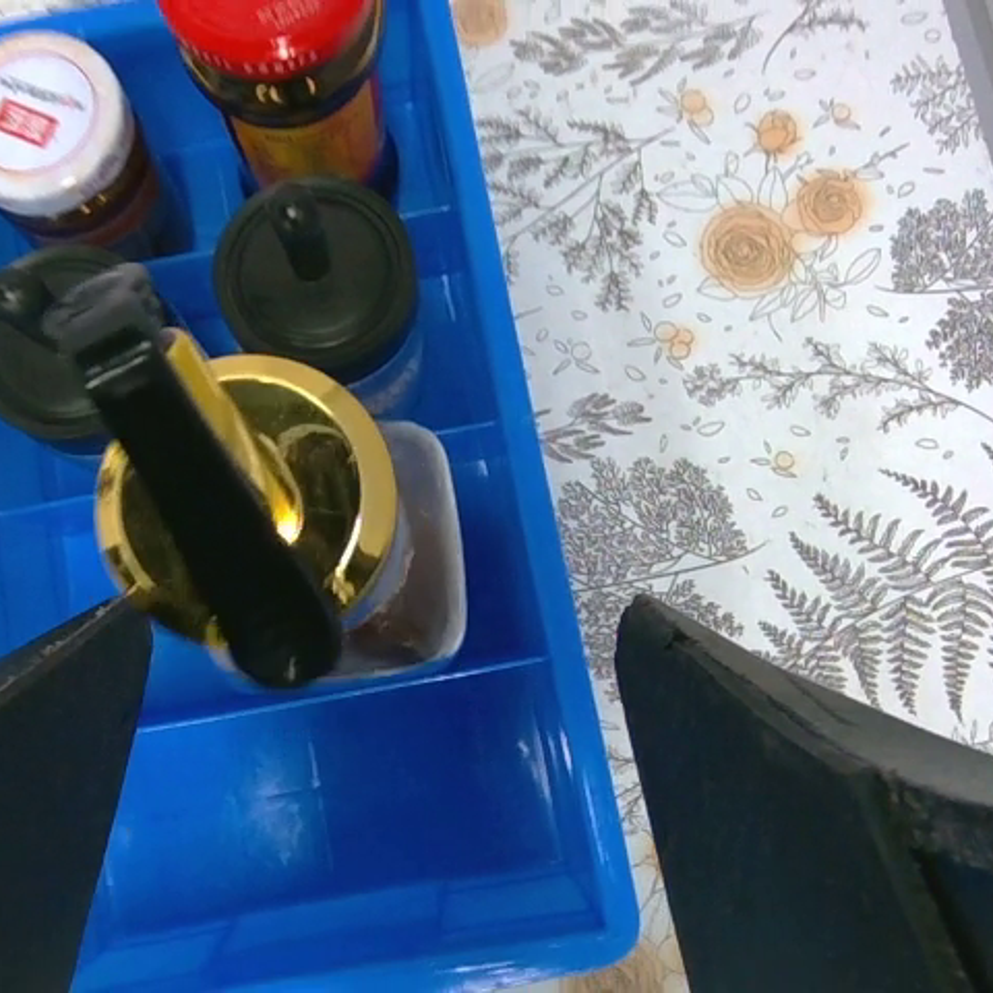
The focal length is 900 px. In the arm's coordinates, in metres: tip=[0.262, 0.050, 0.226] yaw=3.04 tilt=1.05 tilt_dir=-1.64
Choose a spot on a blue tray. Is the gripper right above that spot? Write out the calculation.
Blue tray: pixel (491, 828)
Spot straight below the gripper: (421, 643)
Gap right in the picture ≈ 0.026 m
Gap up in the picture ≈ -0.071 m
Picture right, in the arm's axes = (cos(yaw), sin(yaw)) = (cos(3.04), sin(3.04)) = (-0.995, 0.101)
Picture up, in the arm's axes = (-sin(yaw), cos(yaw)) = (-0.101, -0.995)
Move = gap right · picture right + gap up · picture up = 0.026 · (-0.995, 0.101) + (-0.071) · (-0.101, -0.995) = (-0.019, 0.073) m
Target = tip + move = (0.262, 0.050) + (-0.019, 0.073) = (0.243, 0.123) m
Distance to move = √((-0.019)² + 0.073²) = 0.075 m
Lined up (within 0.02 m)? 0.075 ≥ 0.02, so no
